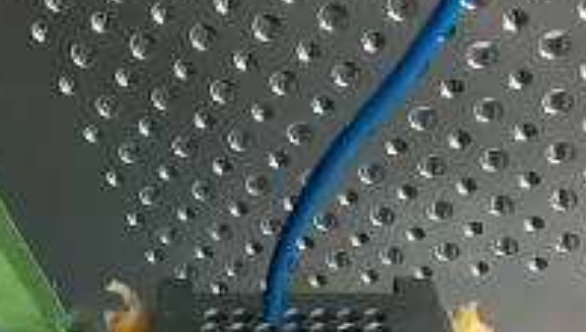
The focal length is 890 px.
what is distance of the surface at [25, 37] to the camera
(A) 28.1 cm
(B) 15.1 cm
(A)

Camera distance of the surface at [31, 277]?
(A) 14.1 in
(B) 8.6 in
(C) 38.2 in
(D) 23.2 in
(A)

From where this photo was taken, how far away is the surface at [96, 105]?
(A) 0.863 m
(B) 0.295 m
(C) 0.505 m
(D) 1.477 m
(B)

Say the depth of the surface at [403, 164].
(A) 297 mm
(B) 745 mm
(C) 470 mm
(A)

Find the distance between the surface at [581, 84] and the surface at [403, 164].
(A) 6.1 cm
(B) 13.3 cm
(A)

